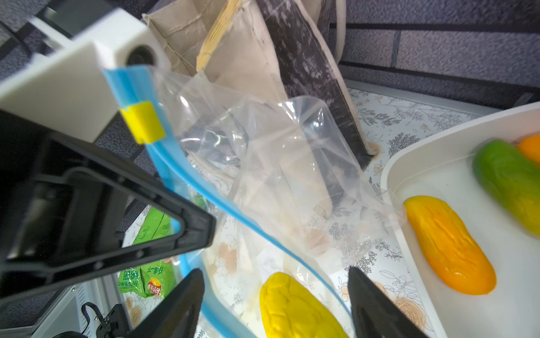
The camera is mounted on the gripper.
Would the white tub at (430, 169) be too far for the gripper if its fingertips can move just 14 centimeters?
Yes

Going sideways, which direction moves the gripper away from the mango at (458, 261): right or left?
Left

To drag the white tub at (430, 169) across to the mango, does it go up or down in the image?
Down

